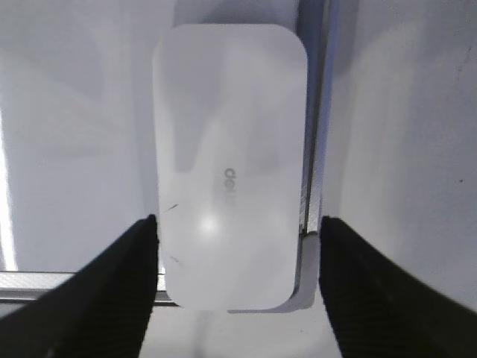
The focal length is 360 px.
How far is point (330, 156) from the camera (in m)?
0.194
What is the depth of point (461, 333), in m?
0.064
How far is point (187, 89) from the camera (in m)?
0.146
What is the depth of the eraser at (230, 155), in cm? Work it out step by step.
True size ≈ 13.1 cm
Edge pixels: (230, 24), (230, 309)
Size in pixels = 309 - 24 = 285 px
Distance = focal length * true size / size in pixels = 360 * 13.1 / 285 = 16.5 cm
